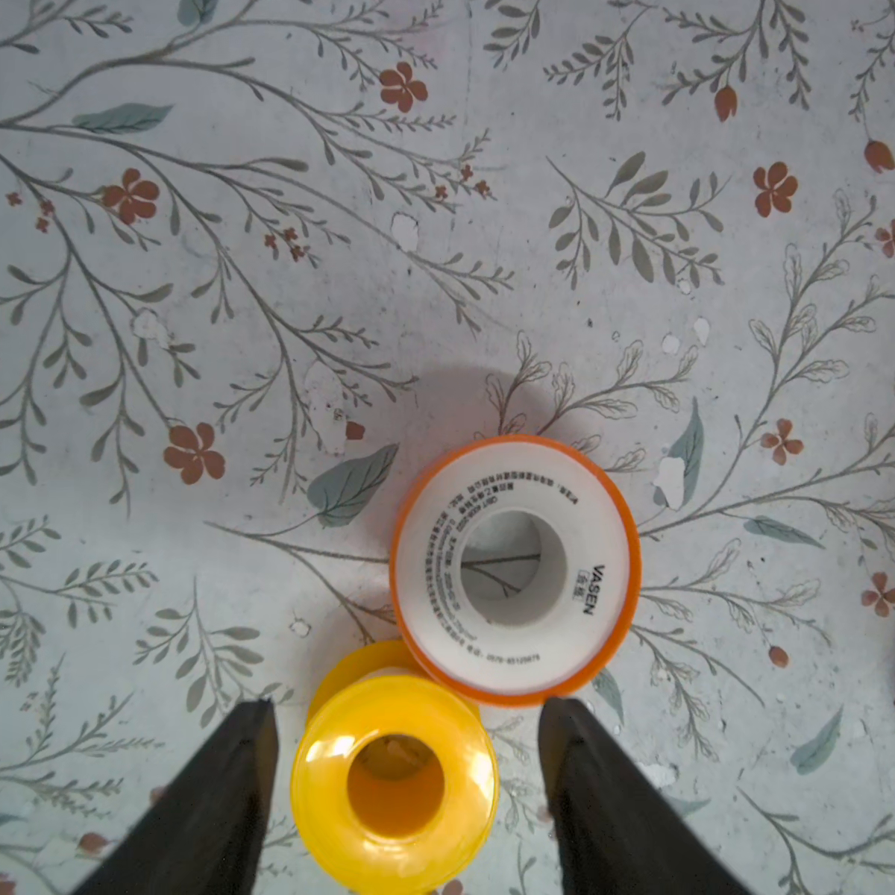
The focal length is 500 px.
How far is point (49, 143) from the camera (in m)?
0.150
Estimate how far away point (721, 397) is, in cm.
16.5
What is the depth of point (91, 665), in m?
0.154
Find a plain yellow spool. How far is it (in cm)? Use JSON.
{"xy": [393, 803], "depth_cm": 14.7}
